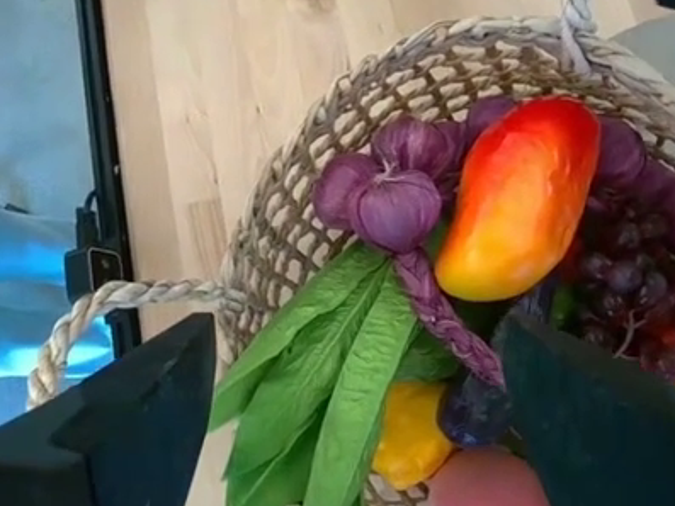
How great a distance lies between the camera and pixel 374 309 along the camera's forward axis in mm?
305

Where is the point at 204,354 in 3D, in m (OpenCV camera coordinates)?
(-0.022, 0.017, 0.090)

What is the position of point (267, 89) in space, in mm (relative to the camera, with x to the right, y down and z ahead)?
(-65, -152, 500)

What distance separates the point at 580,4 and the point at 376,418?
8.44 inches

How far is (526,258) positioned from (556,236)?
0.02m

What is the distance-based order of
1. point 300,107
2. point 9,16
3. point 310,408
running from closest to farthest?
point 310,408
point 300,107
point 9,16

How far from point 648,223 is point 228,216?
0.33m

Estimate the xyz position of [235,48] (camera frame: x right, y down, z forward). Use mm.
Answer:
(-98, -195, 512)

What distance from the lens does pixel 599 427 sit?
0.261 ft

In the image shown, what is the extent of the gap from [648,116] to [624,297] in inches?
4.00

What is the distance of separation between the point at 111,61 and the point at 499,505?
0.51 m

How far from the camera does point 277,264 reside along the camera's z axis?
33.1cm

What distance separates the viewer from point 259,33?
50.9 cm

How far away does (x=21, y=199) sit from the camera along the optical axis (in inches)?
61.00

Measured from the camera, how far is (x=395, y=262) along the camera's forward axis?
1.036 feet

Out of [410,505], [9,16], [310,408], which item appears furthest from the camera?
[9,16]

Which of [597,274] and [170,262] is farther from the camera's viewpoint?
[170,262]

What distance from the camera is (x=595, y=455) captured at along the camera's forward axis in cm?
8.1

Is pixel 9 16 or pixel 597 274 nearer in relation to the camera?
pixel 597 274

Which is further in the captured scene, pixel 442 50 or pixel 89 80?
pixel 89 80

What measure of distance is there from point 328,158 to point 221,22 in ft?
0.89

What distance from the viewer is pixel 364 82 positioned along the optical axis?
296 millimetres

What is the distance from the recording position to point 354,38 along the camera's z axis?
49.1cm
